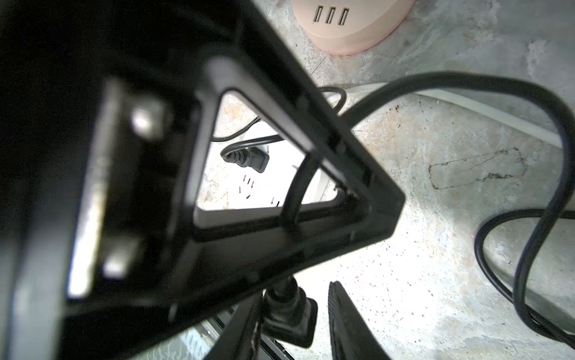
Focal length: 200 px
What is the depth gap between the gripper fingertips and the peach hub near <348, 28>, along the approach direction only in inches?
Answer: 5.2 in
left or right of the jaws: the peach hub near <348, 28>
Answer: Right
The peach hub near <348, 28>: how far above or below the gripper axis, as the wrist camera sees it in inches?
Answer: Up by 4.5 in
